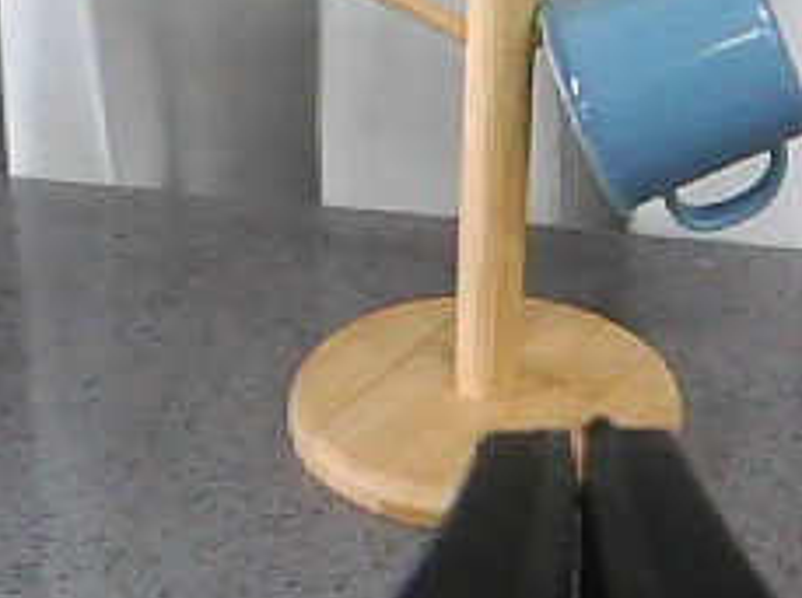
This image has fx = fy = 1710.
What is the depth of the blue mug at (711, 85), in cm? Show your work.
Real size ≈ 6.6 cm
Edge pixels: (577, 139), (786, 56)
Size in pixels = √((786 − 577)² + (139 − 56)²) = 225 px
Depth = focal length × real size ÷ size in pixels = 1710 × 6.6 ÷ 225 = 50.2 cm
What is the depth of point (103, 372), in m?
0.597
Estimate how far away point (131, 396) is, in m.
0.584
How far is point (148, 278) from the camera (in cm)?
66.1
